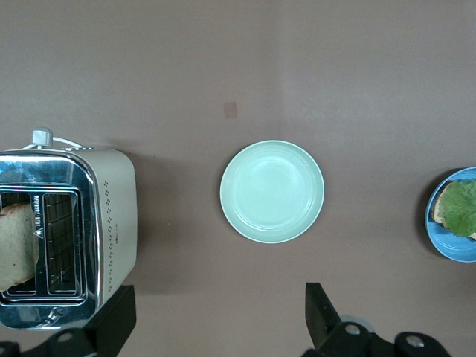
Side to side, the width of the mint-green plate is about 19.8 centimetres.
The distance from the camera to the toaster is 36.9 centimetres.
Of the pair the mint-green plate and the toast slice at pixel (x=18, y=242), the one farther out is the mint-green plate.
